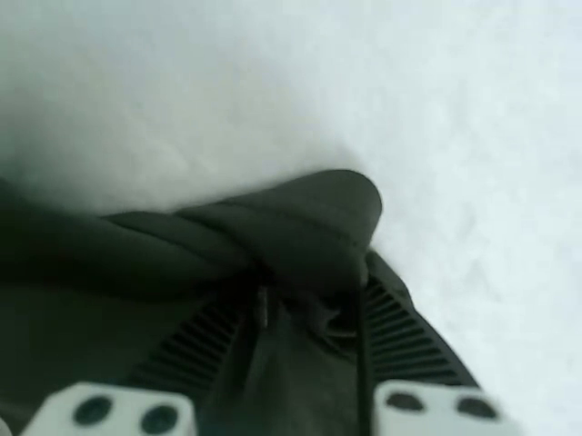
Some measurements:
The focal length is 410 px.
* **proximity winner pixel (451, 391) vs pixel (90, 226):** pixel (451, 391)
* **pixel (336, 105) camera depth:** 9.7 centimetres
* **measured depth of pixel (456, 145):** 10.0 centimetres
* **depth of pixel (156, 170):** 10.8 centimetres
